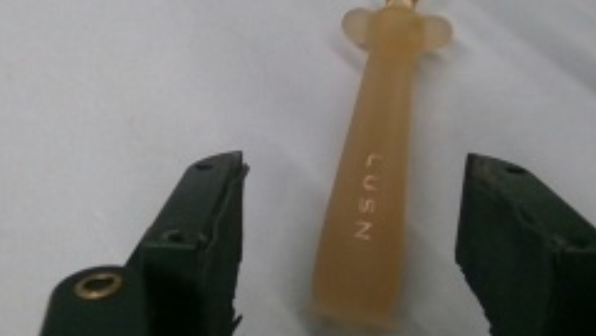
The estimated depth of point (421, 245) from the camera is twelve centimetres.
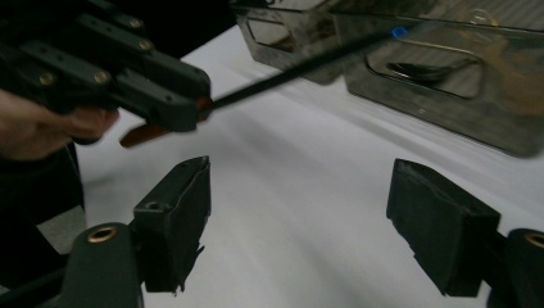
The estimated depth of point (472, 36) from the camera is fourteen centimetres.
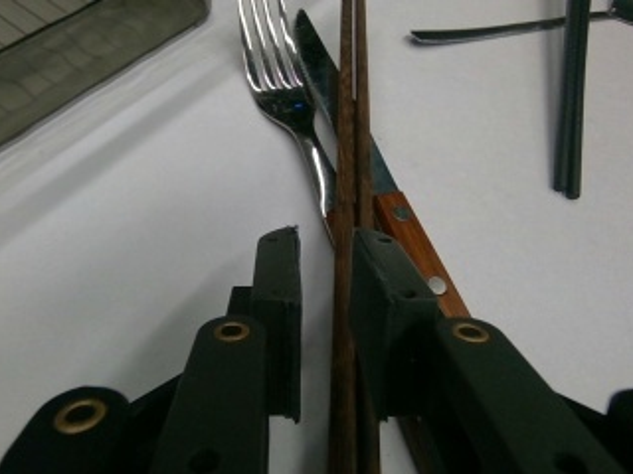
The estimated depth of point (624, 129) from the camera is twenty-one centimetres.
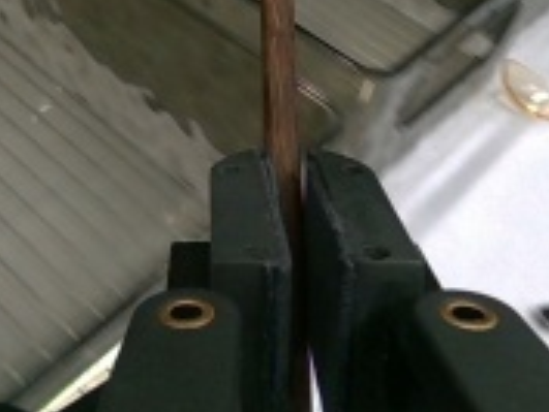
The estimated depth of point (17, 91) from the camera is twenty-seven centimetres.
